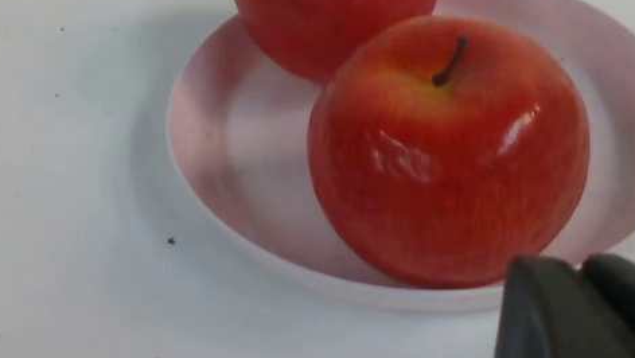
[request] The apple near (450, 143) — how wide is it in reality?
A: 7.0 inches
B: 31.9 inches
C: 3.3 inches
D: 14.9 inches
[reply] C
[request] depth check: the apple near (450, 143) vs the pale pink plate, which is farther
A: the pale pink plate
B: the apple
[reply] A
